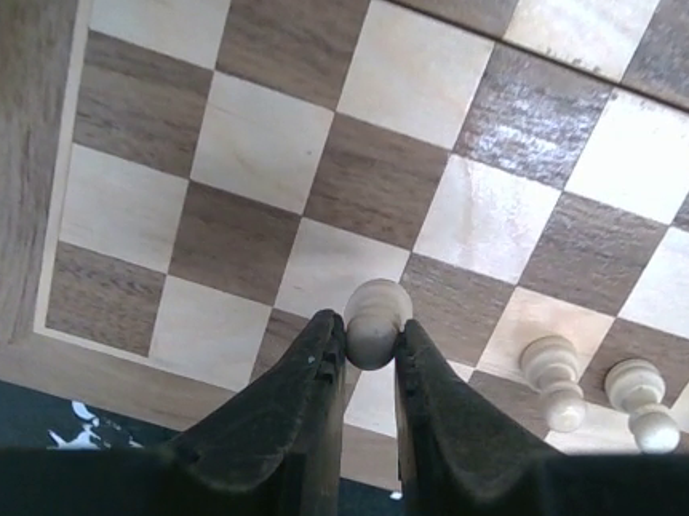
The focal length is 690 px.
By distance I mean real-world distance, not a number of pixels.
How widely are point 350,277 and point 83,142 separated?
0.253 ft

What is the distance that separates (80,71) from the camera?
6.68 inches

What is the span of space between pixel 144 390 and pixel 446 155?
11.6 centimetres

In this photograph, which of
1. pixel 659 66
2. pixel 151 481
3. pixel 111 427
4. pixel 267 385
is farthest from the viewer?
pixel 111 427

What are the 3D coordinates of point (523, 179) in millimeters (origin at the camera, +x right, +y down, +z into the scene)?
(46, -20, 174)

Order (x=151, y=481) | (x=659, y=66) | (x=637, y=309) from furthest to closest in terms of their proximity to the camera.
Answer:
(x=637, y=309)
(x=659, y=66)
(x=151, y=481)

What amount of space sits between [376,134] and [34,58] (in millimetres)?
85

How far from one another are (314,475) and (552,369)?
0.125 metres

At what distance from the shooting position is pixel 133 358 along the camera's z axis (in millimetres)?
208

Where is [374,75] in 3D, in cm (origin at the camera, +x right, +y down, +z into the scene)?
(0.7, -4.4, 16.5)

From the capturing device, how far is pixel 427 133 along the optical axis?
0.558ft

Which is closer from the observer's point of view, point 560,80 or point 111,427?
point 560,80

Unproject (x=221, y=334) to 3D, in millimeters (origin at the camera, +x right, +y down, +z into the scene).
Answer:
(-35, 22, 202)

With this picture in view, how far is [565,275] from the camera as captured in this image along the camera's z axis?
0.607 feet

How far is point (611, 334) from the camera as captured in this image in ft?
0.631

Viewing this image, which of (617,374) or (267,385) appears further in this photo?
(617,374)

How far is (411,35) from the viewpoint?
0.160 meters

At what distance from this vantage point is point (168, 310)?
0.200 metres

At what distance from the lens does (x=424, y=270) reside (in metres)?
0.188

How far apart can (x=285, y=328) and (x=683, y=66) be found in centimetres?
12.4

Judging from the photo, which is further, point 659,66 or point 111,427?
point 111,427

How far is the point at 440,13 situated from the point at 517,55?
0.067 feet

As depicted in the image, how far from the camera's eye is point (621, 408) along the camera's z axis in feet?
0.631
